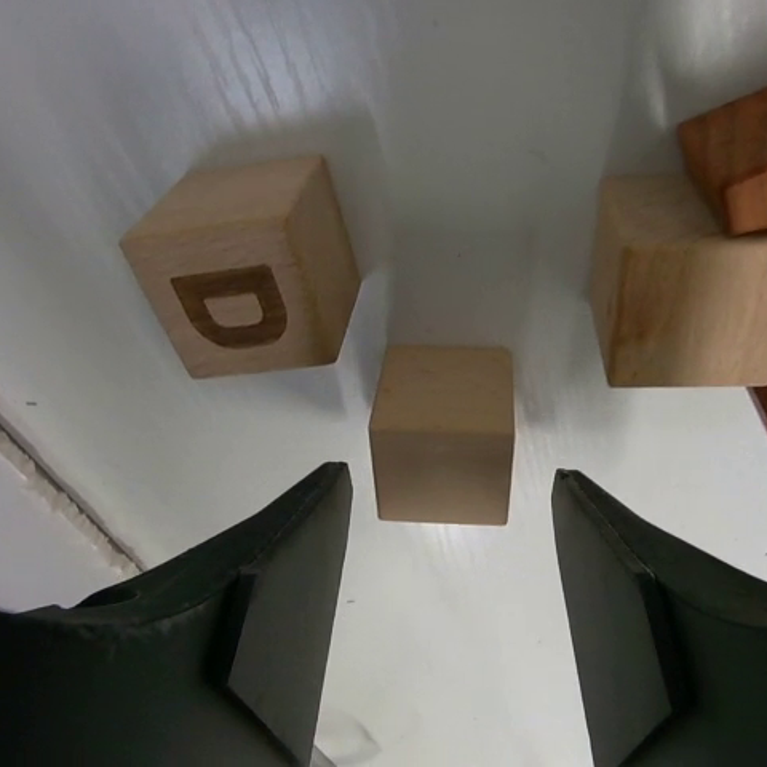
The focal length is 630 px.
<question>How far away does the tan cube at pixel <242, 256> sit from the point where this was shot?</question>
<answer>Roughly 0.102 m from the viewpoint.</answer>
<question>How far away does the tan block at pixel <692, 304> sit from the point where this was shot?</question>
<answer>Roughly 0.104 m from the viewpoint.</answer>
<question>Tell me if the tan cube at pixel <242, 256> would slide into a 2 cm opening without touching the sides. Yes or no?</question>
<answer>no</answer>
